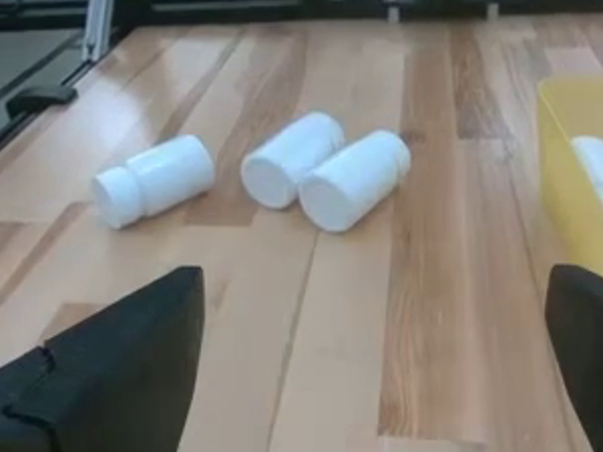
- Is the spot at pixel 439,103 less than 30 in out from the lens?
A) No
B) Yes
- B
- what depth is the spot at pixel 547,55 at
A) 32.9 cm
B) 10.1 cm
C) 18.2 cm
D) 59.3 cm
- D
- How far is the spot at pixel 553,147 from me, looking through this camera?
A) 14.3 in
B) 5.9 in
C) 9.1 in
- A
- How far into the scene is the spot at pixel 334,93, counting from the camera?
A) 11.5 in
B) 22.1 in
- B
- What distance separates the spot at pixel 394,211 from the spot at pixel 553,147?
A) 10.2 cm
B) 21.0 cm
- A
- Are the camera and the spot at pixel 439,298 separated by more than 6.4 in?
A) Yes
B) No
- A
